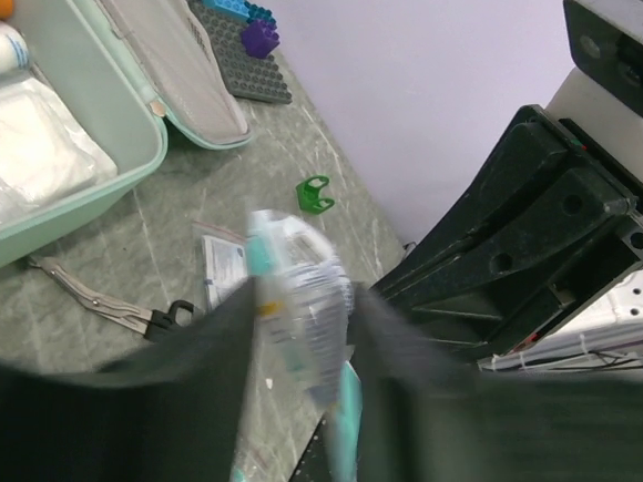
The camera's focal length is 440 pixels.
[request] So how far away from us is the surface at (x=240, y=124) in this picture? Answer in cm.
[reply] 50.2
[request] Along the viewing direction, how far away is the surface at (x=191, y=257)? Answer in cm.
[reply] 40.8
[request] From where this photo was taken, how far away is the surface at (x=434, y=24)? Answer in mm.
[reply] 645
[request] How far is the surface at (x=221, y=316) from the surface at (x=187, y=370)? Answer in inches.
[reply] 1.3
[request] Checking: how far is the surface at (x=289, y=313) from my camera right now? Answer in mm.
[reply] 144
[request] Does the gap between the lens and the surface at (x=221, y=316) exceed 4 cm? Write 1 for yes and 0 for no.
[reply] 1
